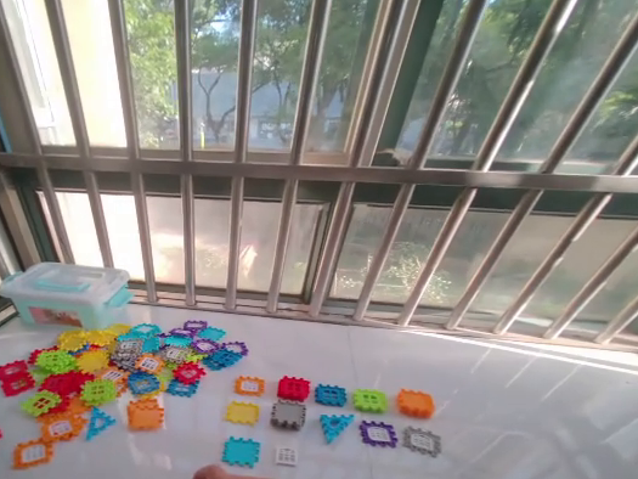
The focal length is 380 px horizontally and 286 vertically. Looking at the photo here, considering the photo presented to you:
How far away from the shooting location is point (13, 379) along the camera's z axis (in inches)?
19.89

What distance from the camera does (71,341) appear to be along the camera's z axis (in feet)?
2.082

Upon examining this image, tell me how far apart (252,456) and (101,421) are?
9.74 inches

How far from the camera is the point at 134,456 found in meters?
0.406

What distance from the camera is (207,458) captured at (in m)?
0.432

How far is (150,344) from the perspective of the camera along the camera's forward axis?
2.174 ft

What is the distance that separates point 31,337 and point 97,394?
27.8cm

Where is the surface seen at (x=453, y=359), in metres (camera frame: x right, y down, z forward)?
(0.320, 0.387, 0.967)

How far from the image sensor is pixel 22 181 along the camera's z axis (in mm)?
767

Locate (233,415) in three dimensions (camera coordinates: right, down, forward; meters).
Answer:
(-0.126, 0.364, 0.528)

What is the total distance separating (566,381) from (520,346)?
0.183 m

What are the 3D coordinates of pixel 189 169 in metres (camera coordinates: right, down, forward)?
(-0.243, -0.171, 0.721)

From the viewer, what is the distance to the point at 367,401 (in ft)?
2.030

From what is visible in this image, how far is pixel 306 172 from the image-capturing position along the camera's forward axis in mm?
736

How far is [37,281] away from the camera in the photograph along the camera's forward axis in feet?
2.290
